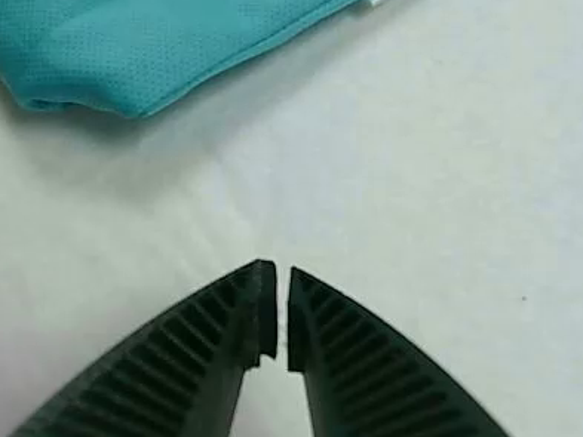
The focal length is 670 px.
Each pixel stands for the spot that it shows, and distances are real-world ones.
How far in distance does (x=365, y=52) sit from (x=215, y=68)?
0.142 ft

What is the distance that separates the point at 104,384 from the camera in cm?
9.8

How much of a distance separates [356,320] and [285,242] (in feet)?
0.183

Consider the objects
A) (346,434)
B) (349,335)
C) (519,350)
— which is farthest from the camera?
(519,350)

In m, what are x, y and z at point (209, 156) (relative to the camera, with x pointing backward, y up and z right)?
(-0.179, 0.017, -0.022)

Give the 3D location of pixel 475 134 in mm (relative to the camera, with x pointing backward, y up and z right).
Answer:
(-170, 22, 47)

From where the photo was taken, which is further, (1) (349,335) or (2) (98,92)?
(2) (98,92)

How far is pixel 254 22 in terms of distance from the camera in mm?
166

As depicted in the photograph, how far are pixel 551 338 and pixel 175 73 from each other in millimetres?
108

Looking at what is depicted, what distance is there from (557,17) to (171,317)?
0.131m

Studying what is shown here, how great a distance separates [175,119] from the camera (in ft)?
0.599

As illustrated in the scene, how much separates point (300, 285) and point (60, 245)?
7.8 cm

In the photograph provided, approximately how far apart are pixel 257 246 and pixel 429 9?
0.081 meters

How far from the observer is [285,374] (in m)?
0.161

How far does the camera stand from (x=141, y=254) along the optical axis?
0.174 meters

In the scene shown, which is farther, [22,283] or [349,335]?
[22,283]

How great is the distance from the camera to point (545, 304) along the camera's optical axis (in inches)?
6.18

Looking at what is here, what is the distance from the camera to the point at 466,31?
0.178 meters

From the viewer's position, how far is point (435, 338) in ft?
0.520

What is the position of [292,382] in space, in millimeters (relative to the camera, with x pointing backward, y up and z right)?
(-160, -39, 0)

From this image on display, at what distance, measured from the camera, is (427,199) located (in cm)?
16.7

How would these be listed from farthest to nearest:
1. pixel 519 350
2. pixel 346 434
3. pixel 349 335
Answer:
pixel 519 350
pixel 349 335
pixel 346 434

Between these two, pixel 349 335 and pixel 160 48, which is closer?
pixel 349 335
